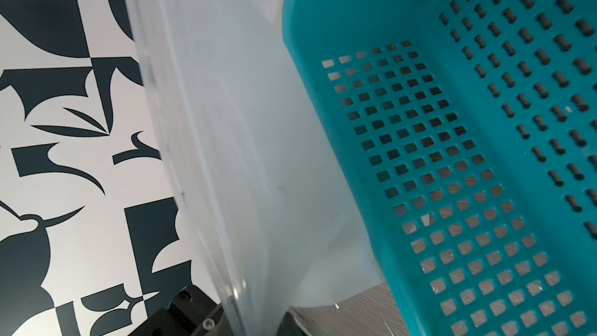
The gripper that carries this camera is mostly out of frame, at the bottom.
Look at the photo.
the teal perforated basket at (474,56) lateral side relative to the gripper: Right
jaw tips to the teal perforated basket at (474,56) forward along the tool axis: 13.4 centimetres
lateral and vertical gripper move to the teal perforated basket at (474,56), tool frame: 14.2 centimetres right, 7.4 centimetres up
